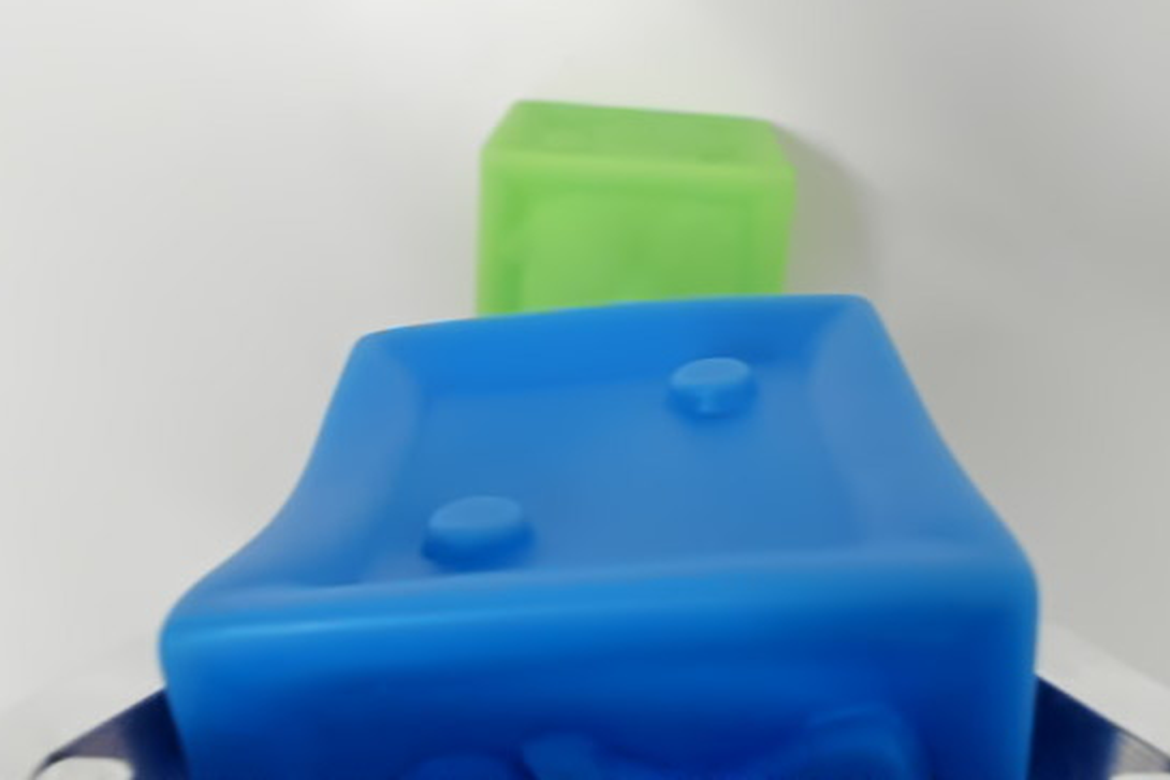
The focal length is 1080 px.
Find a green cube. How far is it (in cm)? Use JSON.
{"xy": [610, 200], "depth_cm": 18.7}
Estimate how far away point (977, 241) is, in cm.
23.8
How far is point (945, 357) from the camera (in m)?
0.245
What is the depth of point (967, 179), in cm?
23.4
